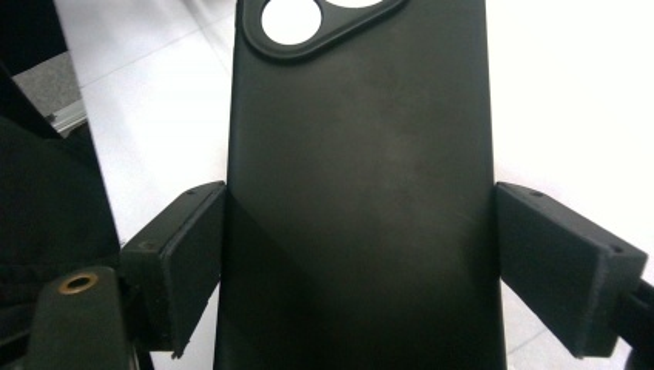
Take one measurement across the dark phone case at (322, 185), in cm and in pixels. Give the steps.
True size ≈ 6.5 cm
Opposite edges: (229, 185), (492, 185)
Size in the image = 492 − 229 = 263 px
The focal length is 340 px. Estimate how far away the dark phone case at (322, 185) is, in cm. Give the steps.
Distance = focal length × true size / size in the image = 340 × 6.5 / 263 = 8.4 cm
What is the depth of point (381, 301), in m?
0.08
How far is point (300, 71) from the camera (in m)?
0.08
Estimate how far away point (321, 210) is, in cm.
8.1
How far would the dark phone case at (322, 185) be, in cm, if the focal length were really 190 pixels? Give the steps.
Distance = focal length × true size / size in the image = 190 × 6.5 / 263 = 4.7 cm
